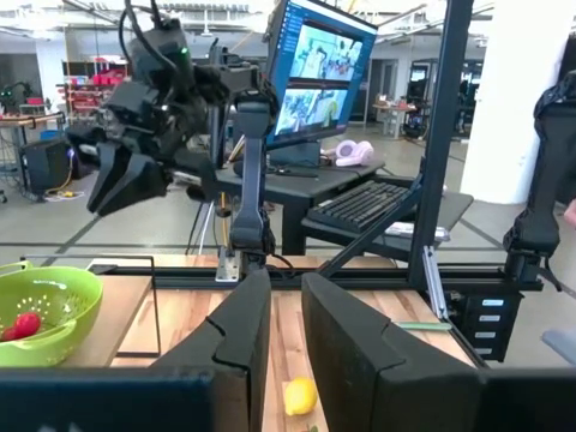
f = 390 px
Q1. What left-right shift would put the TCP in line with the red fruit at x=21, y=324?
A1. 277 mm left

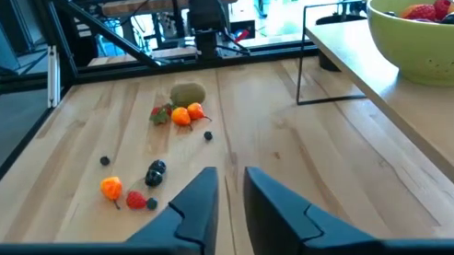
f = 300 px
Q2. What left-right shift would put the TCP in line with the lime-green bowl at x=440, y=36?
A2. 175 mm right

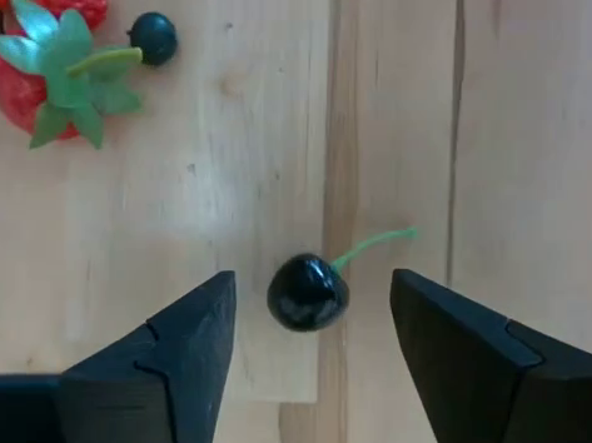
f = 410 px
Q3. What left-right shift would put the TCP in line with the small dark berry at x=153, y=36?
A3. 51 mm left

